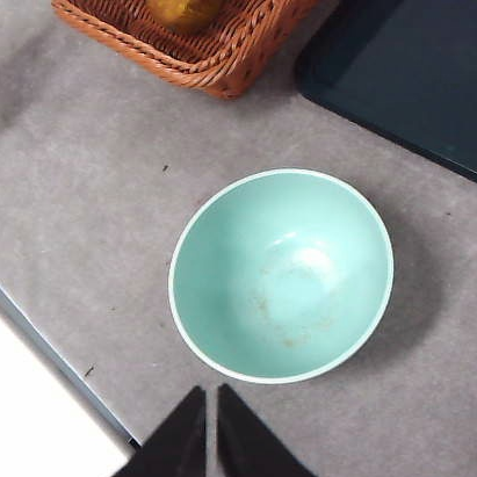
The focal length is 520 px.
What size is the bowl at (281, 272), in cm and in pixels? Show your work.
True size ≈ 12.4 cm
Edges: (170, 276), (392, 276)
Size in the image = 392 - 170 = 222 px
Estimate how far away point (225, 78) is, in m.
0.347
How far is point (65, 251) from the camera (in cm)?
40.1
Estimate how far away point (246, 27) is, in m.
0.328
